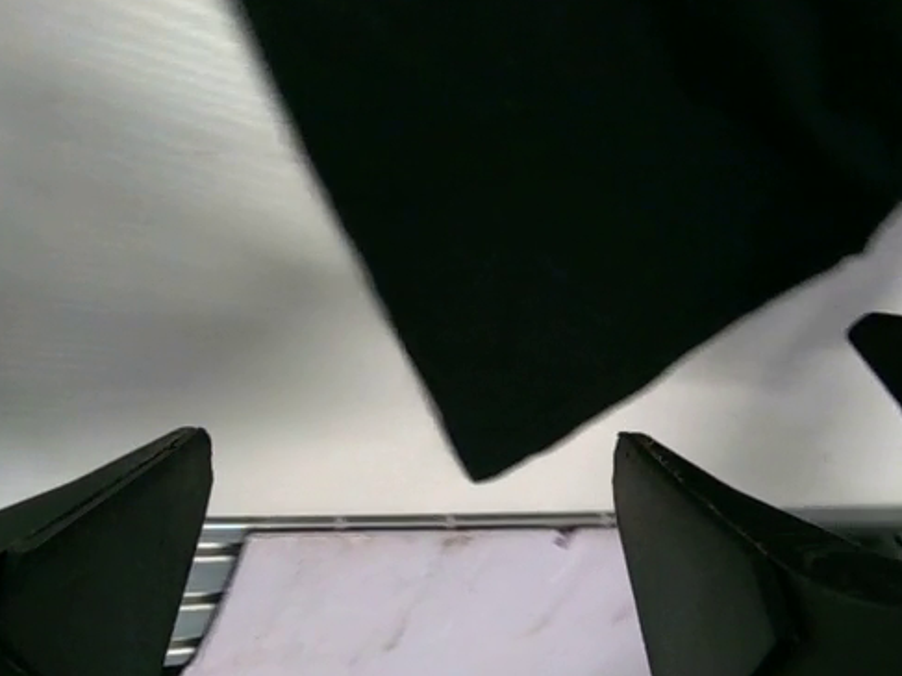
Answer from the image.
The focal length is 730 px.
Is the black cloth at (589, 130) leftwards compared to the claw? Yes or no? no
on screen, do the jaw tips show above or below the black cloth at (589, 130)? below
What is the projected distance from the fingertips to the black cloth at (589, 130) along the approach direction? around 11.0 centimeters
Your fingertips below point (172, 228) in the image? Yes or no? yes
